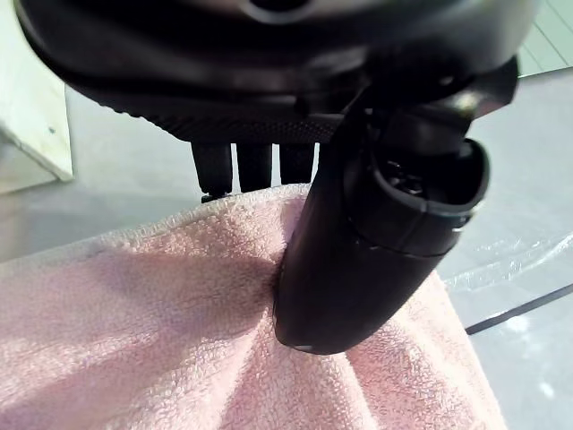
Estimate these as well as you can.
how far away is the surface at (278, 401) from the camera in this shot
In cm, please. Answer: 8
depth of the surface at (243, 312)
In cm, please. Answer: 9
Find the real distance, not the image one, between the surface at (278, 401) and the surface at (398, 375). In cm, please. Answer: 4
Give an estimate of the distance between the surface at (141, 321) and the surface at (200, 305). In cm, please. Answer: 2
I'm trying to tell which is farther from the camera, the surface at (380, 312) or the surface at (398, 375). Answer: surface at (398, 375)
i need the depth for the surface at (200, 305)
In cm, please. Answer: 8
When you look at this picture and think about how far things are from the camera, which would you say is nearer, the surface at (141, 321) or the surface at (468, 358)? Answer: surface at (141, 321)
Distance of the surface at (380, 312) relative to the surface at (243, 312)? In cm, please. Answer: 4
